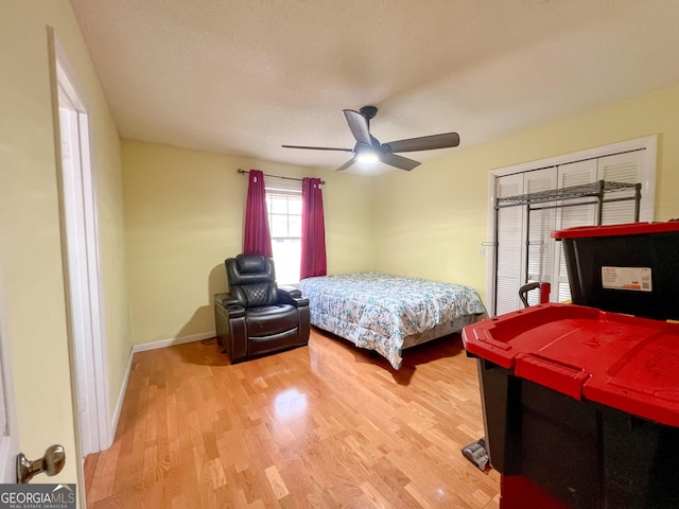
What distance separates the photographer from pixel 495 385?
2.35 feet

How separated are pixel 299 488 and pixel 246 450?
44 cm

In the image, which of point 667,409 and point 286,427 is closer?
point 667,409

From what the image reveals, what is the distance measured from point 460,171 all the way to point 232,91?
2.82 metres

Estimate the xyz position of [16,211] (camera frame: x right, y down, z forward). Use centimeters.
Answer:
(-85, -11, 71)

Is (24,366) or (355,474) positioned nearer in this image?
(24,366)

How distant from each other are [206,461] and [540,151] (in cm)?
386

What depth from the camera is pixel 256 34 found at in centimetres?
155

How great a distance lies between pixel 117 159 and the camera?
269cm

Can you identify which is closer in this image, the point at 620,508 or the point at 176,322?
the point at 620,508

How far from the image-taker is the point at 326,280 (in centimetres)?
399

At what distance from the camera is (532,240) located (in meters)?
2.97

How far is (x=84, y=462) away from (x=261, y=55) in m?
2.65

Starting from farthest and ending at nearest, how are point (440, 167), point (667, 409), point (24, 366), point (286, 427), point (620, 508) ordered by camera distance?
point (440, 167), point (286, 427), point (24, 366), point (620, 508), point (667, 409)

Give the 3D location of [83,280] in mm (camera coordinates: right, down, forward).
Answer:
(-1504, 153, 1601)

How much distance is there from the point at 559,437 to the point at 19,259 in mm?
1414

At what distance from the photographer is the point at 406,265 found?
14.5 feet

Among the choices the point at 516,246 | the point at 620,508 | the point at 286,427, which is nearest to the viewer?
the point at 620,508

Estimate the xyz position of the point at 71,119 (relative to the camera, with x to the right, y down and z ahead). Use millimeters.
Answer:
(-1506, -760, 1532)

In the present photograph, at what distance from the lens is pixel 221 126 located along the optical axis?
2.74 meters

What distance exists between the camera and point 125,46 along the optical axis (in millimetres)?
1628

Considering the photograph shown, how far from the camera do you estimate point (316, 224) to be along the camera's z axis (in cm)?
426

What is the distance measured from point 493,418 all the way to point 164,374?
288 cm
